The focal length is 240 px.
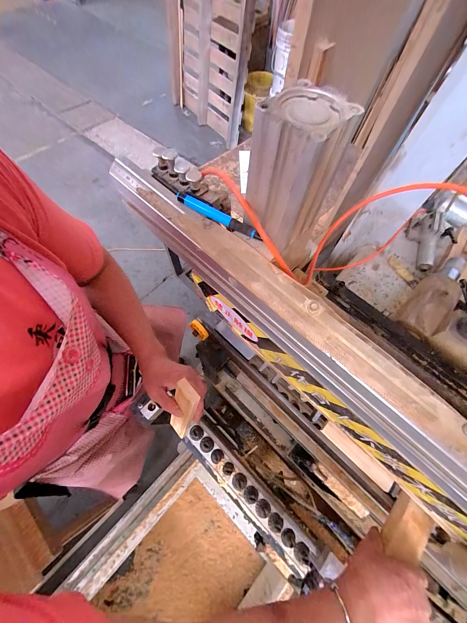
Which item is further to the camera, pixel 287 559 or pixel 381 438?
pixel 287 559

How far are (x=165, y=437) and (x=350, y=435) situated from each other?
1081mm

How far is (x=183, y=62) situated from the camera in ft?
4.804

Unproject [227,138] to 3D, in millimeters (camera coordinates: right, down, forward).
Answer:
(-49, -1438, 1982)

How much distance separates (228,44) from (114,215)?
1253 millimetres

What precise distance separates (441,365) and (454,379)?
0.096 feet

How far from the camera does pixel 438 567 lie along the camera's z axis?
1.486ft

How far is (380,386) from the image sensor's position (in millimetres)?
220

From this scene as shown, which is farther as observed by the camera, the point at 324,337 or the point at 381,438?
the point at 381,438

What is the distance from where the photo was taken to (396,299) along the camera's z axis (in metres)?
0.665

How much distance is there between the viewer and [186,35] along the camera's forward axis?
4.271 feet

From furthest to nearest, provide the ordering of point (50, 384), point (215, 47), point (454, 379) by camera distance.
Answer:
point (215, 47), point (454, 379), point (50, 384)

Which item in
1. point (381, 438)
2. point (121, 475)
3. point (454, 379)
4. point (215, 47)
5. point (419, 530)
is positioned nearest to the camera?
point (381, 438)

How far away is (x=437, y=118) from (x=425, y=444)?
63.1 centimetres

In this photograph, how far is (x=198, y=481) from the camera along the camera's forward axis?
1106 millimetres

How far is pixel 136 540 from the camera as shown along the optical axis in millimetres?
846

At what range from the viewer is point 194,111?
1895 mm

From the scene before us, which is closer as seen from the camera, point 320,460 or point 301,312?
point 301,312

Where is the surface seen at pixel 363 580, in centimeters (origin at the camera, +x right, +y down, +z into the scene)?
(15.4, 31.7, 28.1)

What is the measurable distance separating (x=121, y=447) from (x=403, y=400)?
575 mm

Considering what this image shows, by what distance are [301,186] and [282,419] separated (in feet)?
1.687

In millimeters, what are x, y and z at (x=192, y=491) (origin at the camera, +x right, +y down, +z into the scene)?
(-192, 844, 1116)

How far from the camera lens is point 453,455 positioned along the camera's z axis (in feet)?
0.682
